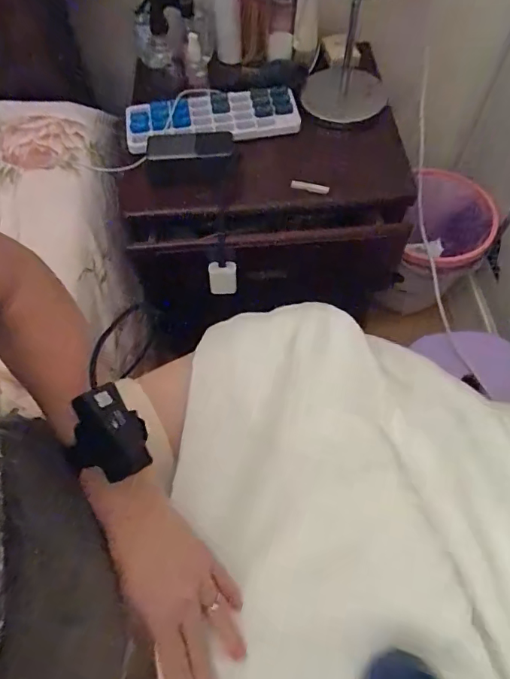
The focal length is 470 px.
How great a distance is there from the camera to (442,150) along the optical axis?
1395 mm

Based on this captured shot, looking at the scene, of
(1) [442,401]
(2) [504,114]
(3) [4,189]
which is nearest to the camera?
(1) [442,401]

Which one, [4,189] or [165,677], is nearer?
[165,677]

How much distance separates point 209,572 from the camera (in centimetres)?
40.3

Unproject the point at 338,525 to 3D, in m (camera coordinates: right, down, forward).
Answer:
(0.086, 0.194, 0.498)

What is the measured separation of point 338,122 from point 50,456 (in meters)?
0.668

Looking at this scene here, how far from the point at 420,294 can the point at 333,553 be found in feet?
2.423

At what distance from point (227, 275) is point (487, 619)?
1.751 feet

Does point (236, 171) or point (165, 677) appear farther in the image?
point (236, 171)

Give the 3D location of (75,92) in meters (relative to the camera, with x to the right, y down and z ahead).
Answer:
(-0.320, -0.442, 0.825)

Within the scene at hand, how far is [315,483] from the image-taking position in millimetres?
513

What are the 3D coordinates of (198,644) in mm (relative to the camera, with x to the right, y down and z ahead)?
(-47, 249, 390)

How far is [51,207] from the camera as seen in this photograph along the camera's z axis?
72.4cm

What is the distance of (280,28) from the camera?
818mm

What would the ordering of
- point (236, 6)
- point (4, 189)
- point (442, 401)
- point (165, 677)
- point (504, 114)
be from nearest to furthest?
point (165, 677) → point (442, 401) → point (4, 189) → point (236, 6) → point (504, 114)

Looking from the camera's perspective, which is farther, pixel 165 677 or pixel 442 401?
pixel 442 401

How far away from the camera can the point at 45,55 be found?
0.788 metres

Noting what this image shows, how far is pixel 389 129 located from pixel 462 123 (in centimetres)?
68.7

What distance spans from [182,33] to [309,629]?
874 mm

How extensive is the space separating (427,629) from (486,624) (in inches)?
2.07

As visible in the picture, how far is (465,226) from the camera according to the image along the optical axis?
113.2cm

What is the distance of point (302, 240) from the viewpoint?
2.387 ft

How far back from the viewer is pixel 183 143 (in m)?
0.726
